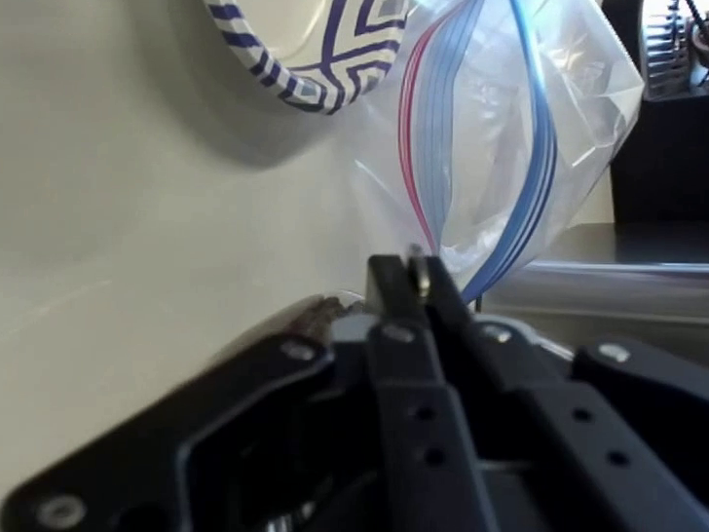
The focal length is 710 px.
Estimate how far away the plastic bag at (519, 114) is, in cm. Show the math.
True size: about 12.6 cm
Edge pixels: (408, 20), (597, 180)
Apparent size = sqrt((597 - 408)^2 + (180 - 20)^2) = 248 px
Depth = focal length * true size / apparent size = 710 * 12.6 / 248 = 36.1 cm
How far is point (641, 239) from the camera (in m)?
0.544
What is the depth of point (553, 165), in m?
0.349
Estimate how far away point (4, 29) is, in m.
0.236
